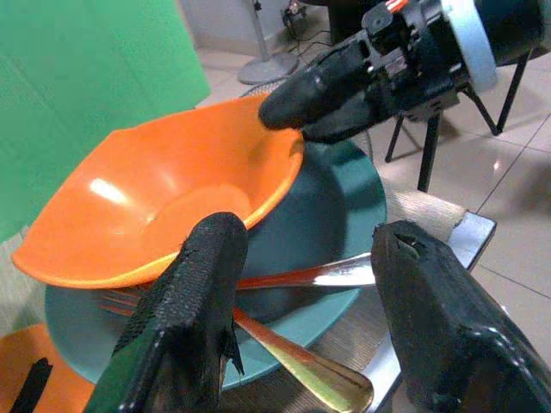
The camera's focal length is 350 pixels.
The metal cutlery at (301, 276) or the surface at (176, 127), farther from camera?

The surface at (176, 127)

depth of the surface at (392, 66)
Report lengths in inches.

6.5 inches

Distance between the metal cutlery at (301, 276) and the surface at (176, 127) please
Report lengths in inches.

6.9 inches

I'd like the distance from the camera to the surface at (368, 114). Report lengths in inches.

7.4 inches

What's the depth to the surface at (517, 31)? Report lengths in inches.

5.6 inches

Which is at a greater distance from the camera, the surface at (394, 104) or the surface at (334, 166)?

The surface at (334, 166)

